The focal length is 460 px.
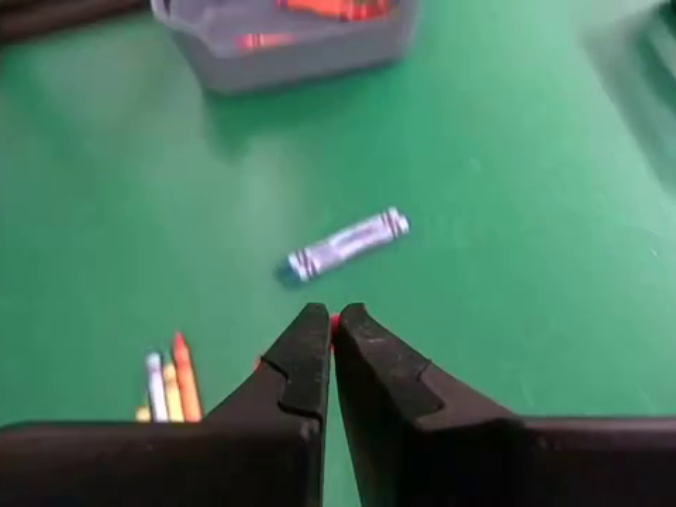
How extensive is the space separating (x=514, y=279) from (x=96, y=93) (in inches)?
14.50

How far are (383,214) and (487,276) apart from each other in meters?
0.074

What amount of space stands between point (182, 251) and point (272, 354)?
247 millimetres

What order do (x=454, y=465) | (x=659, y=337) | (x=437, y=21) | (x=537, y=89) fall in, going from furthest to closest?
(x=437, y=21)
(x=537, y=89)
(x=659, y=337)
(x=454, y=465)

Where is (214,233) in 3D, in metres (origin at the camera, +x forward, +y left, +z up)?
(0.310, 0.085, 0.014)

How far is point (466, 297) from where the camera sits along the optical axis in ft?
0.920

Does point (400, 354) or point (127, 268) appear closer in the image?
point (400, 354)

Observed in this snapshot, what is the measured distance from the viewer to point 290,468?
34mm

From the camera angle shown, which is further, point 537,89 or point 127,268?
point 537,89

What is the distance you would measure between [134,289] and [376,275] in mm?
159

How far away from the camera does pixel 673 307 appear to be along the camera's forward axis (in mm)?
273

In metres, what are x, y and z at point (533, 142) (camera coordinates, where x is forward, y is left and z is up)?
(0.333, -0.135, 0.077)

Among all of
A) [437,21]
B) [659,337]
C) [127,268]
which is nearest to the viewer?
[659,337]

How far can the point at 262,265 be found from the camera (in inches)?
11.67

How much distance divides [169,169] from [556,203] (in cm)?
27.2

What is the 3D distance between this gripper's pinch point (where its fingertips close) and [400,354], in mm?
32

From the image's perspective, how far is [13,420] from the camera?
0.833 ft

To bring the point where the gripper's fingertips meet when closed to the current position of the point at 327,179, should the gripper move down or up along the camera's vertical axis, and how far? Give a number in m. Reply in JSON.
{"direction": "up", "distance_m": 0.071}

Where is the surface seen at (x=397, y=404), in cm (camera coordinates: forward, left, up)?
(6.5, -0.8, -2.1)

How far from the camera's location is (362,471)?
0.084m

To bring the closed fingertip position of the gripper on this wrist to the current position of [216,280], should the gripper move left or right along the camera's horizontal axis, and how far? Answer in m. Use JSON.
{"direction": "left", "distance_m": 0.080}

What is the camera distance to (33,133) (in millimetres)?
366

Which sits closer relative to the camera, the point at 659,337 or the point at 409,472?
the point at 409,472

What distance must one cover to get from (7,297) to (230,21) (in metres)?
0.301

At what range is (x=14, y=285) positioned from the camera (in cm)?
29.7

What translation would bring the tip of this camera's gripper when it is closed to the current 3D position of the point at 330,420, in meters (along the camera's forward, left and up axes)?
(0.140, 0.005, -0.072)

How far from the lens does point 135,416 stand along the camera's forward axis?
0.833 feet
